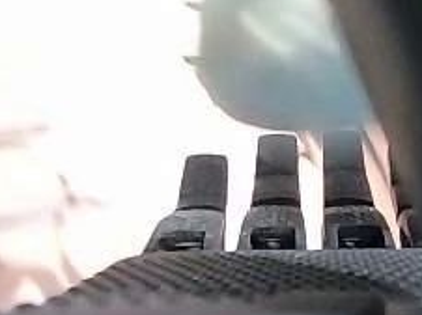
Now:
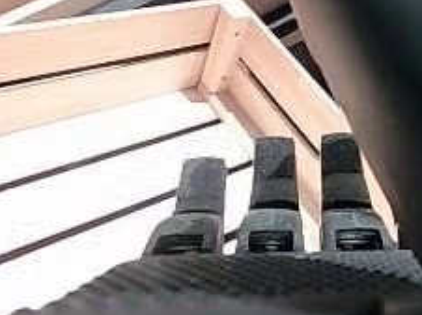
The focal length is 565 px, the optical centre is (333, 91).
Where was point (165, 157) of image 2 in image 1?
[191, 15]
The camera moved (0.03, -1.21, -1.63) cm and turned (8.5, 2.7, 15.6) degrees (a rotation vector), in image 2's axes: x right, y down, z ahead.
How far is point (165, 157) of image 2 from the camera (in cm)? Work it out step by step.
Match in image 1: (191, 15)
Lens distortion: small
With the camera's turn undone = (191, 15) rotated by (-8.5, -2.7, -15.6) degrees = (159, 143)
Disparity in y = 143 - 157 = -14 px
Pixels from centre = 143 - 91 = 52 px
Depth = (focal length × move down - pixels from centre × move ahead) / disparity = (565 × (-1.21) - 52 × (-1.63)) / (-14) = (-683.65 - (-84.76)) / (-14) = -598.89 / (-14) = 42.8 cm
